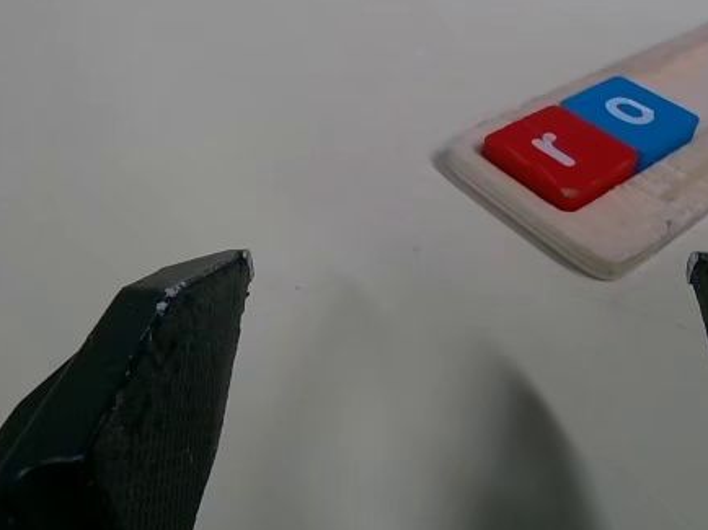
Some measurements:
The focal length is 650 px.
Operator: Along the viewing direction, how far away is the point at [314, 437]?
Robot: 11.0 cm
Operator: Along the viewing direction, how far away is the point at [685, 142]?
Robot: 17.7 cm
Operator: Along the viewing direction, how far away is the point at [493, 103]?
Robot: 19.0 cm
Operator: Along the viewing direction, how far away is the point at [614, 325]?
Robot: 13.1 cm
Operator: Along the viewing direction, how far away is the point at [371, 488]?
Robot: 10.5 cm
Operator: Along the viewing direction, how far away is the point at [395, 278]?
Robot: 14.0 cm
